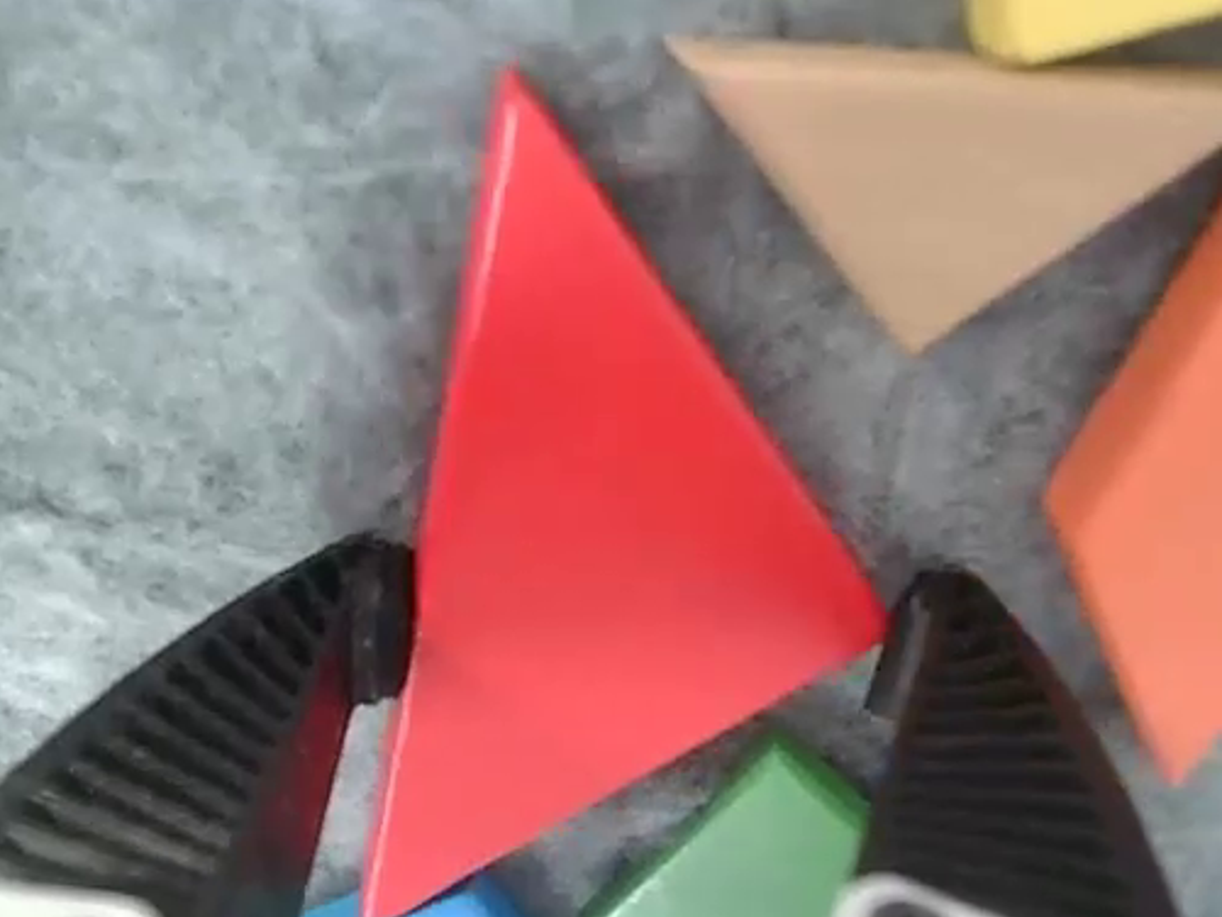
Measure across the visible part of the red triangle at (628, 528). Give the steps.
Actual size ≈ 4.3 cm
Opposite edges: (428, 496), (854, 564)
Size in pixels = sqrt((854 - 428)^2 + (564 - 496)^2) = 431 px
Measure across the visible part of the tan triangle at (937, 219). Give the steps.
Actual size ≈ 2.4 cm
Opposite edges: (931, 343), (947, 53)
Size in pixels = sqrt((947 - 931)^2 + (343 - 53)^2) = 290 px
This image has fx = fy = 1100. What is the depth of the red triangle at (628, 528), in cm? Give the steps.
Distance from the camera = focal length * actual size / size in pixels = 1100 * 4.3 / 431 = 11.0 cm
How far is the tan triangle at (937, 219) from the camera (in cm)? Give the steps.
Distance from the camera = focal length * actual size / size in pixels = 1100 * 2.4 / 290 = 9.1 cm
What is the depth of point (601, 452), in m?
0.104
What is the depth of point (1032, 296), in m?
0.101
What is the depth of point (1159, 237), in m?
0.099
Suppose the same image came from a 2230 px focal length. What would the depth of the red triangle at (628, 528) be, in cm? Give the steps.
Distance from the camera = focal length * actual size / size in pixels = 2230 * 4.3 / 431 = 22.2 cm
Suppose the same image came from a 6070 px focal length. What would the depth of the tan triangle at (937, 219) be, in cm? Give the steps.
Distance from the camera = focal length * actual size / size in pixels = 6070 * 2.4 / 290 = 50.2 cm
